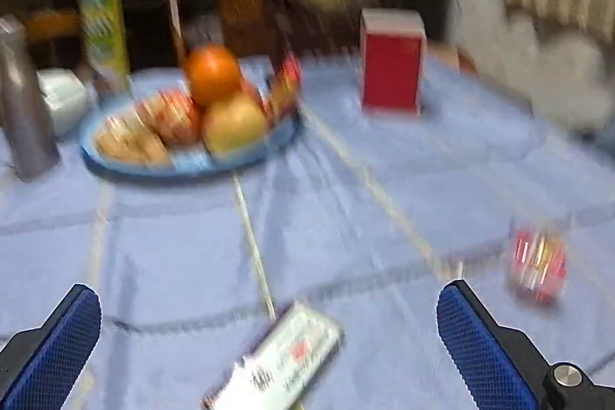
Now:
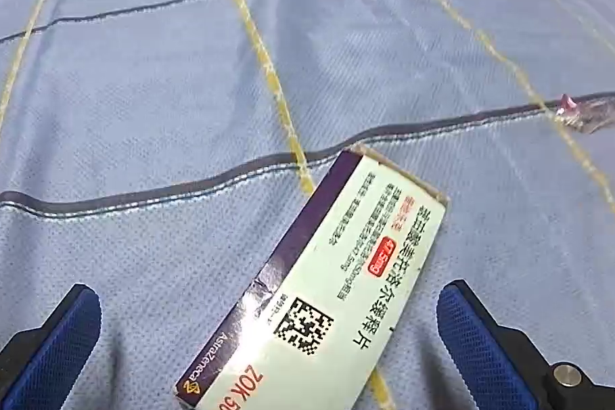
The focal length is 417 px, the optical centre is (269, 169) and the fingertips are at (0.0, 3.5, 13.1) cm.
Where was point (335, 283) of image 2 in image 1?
[276, 361]
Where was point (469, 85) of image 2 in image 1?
[382, 260]
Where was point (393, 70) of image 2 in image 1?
[332, 254]
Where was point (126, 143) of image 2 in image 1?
[176, 295]
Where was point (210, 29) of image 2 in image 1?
[223, 227]
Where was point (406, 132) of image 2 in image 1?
[333, 290]
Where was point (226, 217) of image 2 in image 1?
[229, 338]
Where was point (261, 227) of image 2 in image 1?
[247, 341]
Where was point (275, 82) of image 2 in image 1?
[259, 264]
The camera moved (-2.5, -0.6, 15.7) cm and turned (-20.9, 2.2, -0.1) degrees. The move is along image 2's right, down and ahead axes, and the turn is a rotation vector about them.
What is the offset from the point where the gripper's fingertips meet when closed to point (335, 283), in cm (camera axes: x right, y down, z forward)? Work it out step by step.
In image 1: (276, 361)
Lens distortion: too large to triangulate
Estimated depth ≈ 11.7 cm
Right of the camera = (x - centre x) * depth / focal length = (335 - 269) * 11.7 / 417 = 1.9 cm
Down from the camera = (y - centre y) * depth / focal length = (283 - 169) * 11.7 / 417 = 3.2 cm
From the fingertips = (right, down, depth) - fingertips = (1.9, 3.2, 11.7) - (0.0, 3.5, 13.1) = (1.9, -0.3, -1.4) cm
Between the fingers? yes
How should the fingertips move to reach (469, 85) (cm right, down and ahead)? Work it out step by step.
In image 1: (382, 260)
Lens distortion: too large to triangulate
Estimated depth ≈ 21.2 cm
Right of the camera ≈ 11.2 cm
Down from the camera ≈ -4.7 cm
From the fingertips = (right, down, depth) - fingertips = (11.2, -4.7, 21.2) - (0.0, 3.5, 13.1) = (11.2, -8.2, 8.1) cm
Between the fingers? no
